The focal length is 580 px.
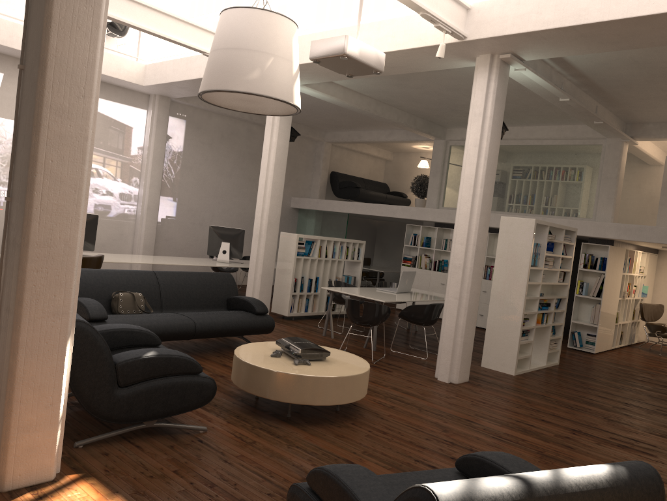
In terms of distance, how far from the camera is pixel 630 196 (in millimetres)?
16829

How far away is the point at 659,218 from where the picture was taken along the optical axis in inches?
522

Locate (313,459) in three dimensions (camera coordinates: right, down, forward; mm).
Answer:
(-183, 1927, 5332)

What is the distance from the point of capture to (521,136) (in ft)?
49.2

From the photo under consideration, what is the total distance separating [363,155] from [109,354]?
17675 mm

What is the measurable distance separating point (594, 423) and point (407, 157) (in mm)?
15707

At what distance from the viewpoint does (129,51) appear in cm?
1462

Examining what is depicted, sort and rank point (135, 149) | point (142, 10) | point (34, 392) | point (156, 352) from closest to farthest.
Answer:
point (34, 392), point (156, 352), point (142, 10), point (135, 149)

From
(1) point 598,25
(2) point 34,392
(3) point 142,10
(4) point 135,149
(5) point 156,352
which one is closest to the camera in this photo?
(2) point 34,392

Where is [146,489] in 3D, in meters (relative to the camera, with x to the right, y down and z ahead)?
(-1.42, 1.81, 4.39)

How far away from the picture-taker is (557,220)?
13360mm

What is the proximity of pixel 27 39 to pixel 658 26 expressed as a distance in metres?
6.78

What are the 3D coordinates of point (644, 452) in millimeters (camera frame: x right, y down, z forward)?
(3602, 2335, 6690)

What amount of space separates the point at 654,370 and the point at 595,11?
321 inches

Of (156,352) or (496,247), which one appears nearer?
(156,352)

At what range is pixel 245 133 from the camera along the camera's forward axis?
57.8 feet

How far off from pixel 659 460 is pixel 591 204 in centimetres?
858

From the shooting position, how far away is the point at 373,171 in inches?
880

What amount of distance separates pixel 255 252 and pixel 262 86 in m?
5.33

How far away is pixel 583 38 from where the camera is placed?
7567 millimetres

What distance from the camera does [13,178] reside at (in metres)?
4.17

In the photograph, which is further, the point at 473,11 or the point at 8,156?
the point at 8,156

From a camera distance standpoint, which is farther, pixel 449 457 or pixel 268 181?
pixel 268 181
